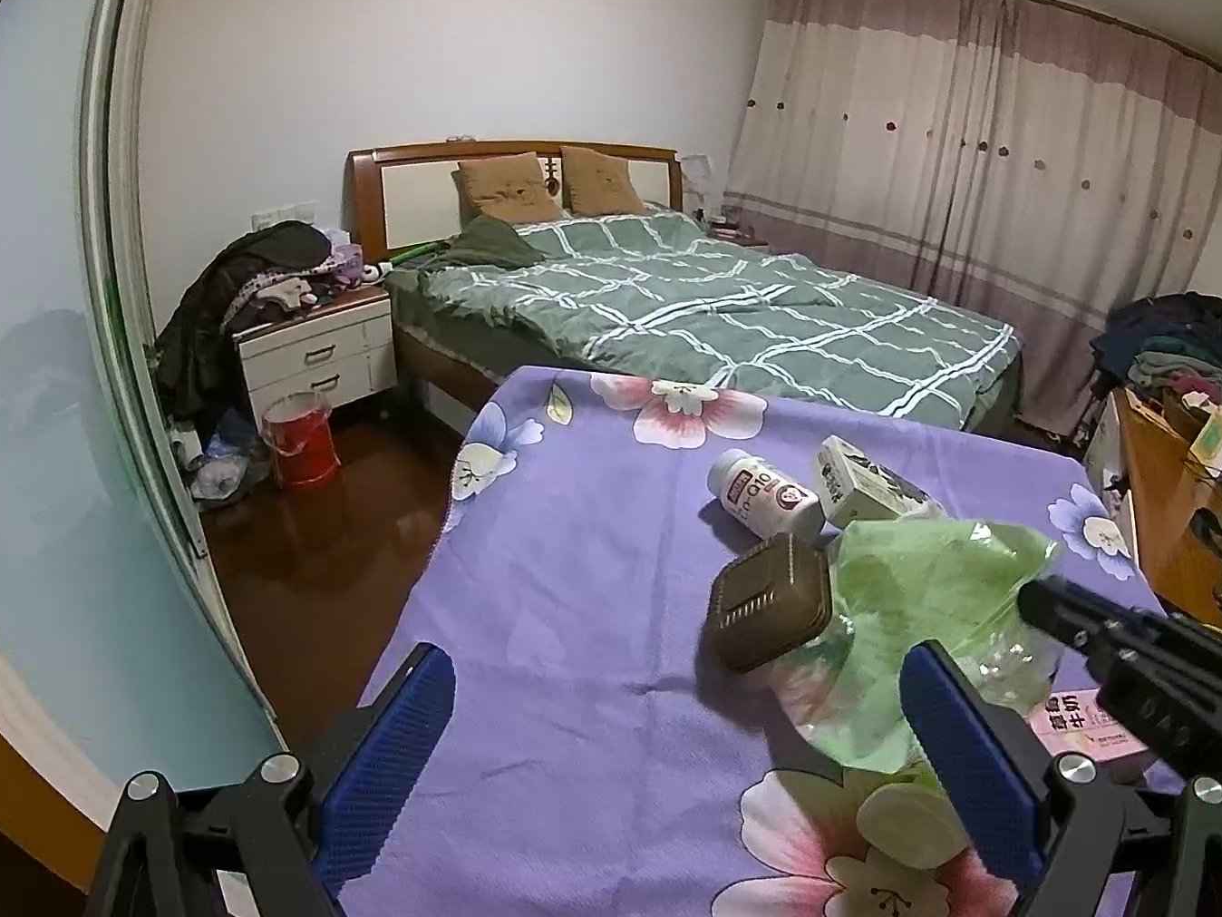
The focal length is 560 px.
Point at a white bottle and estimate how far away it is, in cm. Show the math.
Location: (767, 496)
Endpoints: (746, 529), (783, 473)
Size in pixels = √((783 - 746)² + (529 - 473)²) = 67 px
True size ≈ 4.5 cm
Distance from the camera = focal length × true size / size in pixels = 560 × 4.5 / 67 = 37.6 cm
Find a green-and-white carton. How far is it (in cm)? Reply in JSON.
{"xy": [867, 482], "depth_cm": 34.4}
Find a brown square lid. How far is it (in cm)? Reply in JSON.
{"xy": [771, 605], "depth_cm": 26.0}
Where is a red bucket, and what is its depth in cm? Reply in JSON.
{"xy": [300, 442], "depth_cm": 145.5}
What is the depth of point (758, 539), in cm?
39.5
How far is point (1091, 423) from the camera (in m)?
2.350
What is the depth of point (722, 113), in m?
2.933
